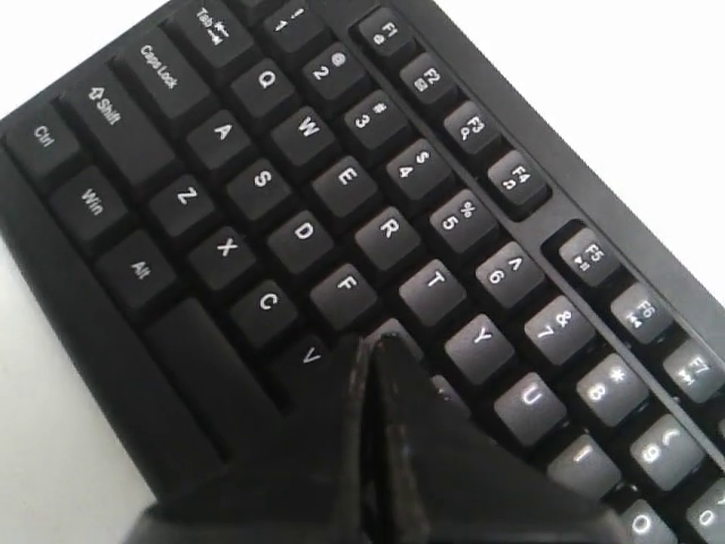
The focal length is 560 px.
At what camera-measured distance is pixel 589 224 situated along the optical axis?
0.510 ft

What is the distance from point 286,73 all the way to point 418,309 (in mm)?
79

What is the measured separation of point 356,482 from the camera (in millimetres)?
63

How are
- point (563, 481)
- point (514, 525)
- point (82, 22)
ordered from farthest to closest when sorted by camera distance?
point (82, 22) → point (563, 481) → point (514, 525)

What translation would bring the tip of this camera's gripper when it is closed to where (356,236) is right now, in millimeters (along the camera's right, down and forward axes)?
(-3, -37, 33)

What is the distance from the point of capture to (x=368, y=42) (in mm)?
165

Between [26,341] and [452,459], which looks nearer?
[452,459]

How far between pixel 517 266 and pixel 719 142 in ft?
0.298

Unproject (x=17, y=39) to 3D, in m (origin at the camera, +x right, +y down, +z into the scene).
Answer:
(-0.114, -0.070, 0.187)

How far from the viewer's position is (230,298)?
15.2 centimetres

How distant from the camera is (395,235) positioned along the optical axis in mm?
153

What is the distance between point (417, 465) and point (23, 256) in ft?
0.464

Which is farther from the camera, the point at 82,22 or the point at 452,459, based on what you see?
the point at 82,22

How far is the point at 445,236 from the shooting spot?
0.500 ft

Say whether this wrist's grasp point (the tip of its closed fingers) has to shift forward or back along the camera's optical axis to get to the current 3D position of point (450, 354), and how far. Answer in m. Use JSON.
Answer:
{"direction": "forward", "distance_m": 0.026}

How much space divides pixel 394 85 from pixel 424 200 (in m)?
0.036

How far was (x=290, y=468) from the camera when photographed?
0.066 meters

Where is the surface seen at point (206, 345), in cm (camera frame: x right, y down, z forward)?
(-4.1, 2.5, 14.9)

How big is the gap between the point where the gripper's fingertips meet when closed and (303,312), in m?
0.039

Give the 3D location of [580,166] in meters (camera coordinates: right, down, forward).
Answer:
(0.062, -0.024, 0.159)

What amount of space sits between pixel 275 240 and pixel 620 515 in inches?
4.35

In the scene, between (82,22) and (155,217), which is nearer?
(155,217)

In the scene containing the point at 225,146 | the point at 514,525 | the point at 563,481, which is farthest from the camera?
the point at 225,146

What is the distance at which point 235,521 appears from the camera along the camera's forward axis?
5.1 centimetres

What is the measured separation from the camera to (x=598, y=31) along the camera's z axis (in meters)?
0.192

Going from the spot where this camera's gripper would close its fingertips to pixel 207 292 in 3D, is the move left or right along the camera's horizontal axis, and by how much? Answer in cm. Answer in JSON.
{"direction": "left", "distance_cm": 4.3}

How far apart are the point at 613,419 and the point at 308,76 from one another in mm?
124
